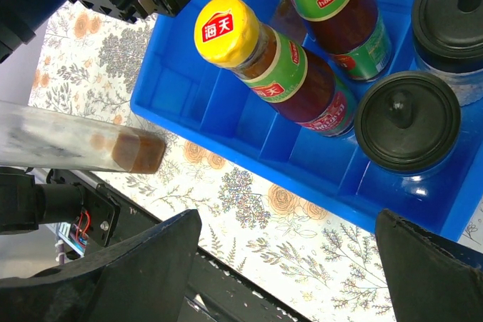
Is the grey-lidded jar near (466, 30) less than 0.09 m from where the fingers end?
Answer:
no
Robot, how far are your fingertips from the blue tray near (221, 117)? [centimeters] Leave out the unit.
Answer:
22.5
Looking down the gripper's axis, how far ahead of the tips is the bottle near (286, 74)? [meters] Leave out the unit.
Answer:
0.079
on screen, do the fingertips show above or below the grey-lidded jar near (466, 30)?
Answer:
below
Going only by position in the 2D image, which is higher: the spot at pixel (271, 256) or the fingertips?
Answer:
the fingertips
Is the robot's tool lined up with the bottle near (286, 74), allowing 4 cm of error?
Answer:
yes
